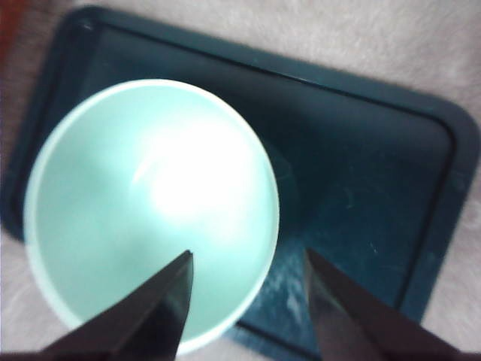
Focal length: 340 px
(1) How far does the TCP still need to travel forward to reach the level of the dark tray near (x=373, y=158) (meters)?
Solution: 0.072 meters
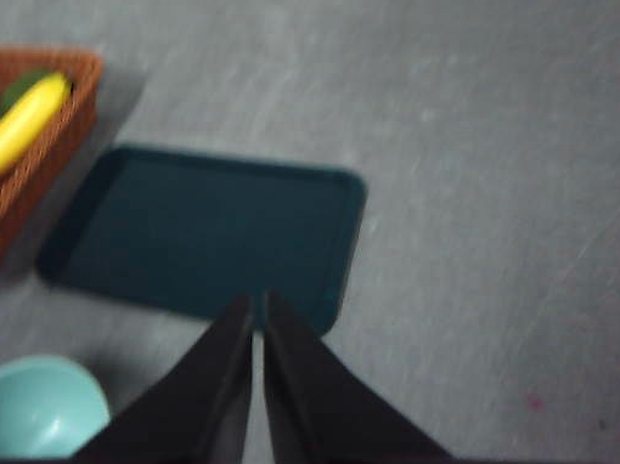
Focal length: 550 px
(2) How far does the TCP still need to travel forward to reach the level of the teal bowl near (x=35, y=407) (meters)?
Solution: 0.200 meters
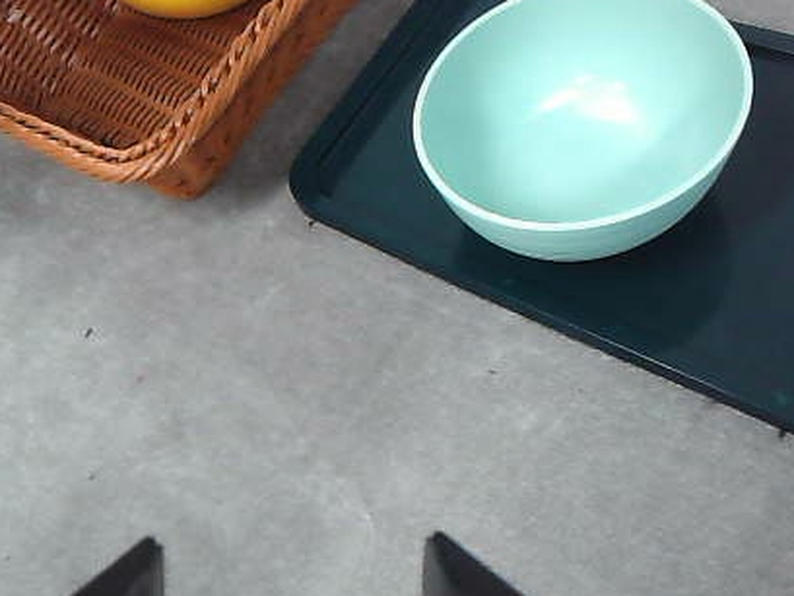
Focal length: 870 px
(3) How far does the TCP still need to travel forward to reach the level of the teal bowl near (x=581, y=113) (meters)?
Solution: 0.290 meters
